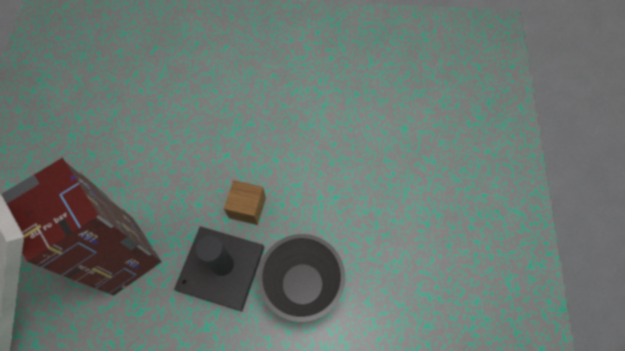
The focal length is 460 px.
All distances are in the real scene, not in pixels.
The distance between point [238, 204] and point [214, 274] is 0.077 meters.
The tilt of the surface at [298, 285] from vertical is 90°.
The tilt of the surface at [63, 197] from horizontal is 0°.
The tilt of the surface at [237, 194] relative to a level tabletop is 0°.
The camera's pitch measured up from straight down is 23°.
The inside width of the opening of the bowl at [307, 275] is 0.077 meters.
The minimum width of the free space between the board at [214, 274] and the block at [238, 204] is 0.020 meters.
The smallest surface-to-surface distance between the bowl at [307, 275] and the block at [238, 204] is 0.041 meters.
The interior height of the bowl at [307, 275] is 0.042 meters.
